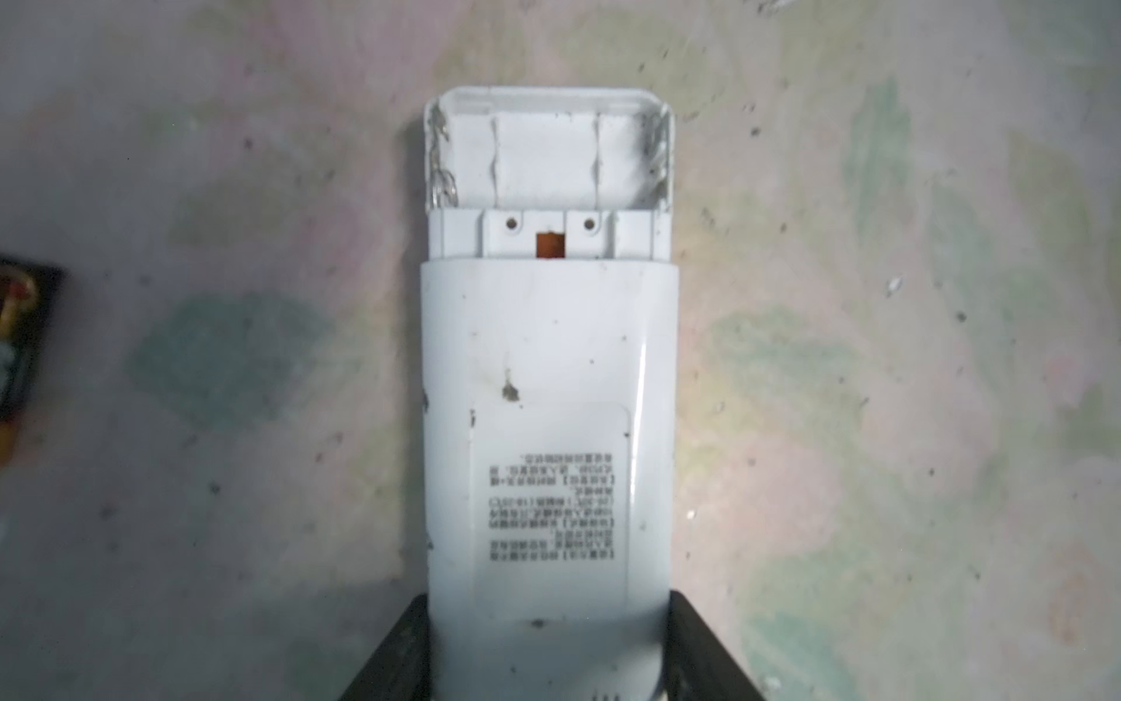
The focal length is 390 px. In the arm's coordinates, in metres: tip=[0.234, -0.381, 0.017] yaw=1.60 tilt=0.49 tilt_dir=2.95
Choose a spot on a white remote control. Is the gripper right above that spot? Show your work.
White remote control: at (546, 389)
Spot straight below the gripper: (541, 611)
Gap right in the image ≈ -0.001 m
Gap up in the image ≈ 0.049 m
Image right, in the arm's axes = (cos(yaw), sin(yaw)) = (cos(1.60), sin(1.60)) = (-0.029, 1.000)
Image up, in the arm's axes = (-sin(yaw), cos(yaw)) = (-1.000, -0.029)
Move = gap right × image right + gap up × image up = -0.001 × (-0.029, 1.000) + 0.049 × (-1.000, -0.029) = (-0.049, -0.002) m
New position = tip + move = (0.234, -0.381) + (-0.049, -0.002) = (0.185, -0.383) m
Distance to move = √((-0.049)² + (-0.002)²) = 0.049 m
Lined up (within 0.02 m)? 0.049 ≥ 0.02, so no
